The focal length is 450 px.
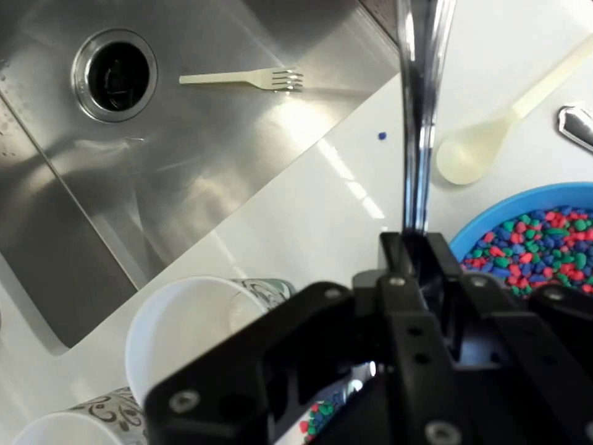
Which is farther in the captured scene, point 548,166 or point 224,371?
point 548,166

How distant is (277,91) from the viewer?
0.528m

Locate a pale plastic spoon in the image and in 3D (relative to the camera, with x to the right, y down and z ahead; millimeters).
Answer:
[473,152], at (122, -49, 306)

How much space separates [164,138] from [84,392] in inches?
11.83

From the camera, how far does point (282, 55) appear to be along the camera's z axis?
0.524 metres

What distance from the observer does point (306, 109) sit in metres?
0.520

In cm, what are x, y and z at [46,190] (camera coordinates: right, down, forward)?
(-31.7, -4.1, 60.3)

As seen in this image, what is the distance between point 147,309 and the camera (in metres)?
0.252

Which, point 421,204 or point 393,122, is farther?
point 393,122

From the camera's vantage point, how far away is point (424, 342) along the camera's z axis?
0.303 ft

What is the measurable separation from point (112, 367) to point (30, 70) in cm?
43.1

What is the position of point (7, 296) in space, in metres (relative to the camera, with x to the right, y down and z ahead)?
(-0.250, 0.064, 0.413)

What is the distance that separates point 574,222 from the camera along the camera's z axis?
0.859 ft

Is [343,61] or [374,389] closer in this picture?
[374,389]

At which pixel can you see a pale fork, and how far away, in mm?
(238, 78), 532 mm

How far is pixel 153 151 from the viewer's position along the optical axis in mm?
569

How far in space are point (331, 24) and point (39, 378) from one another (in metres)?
0.453

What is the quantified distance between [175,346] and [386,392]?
0.228 metres

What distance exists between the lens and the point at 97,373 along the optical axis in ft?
1.279
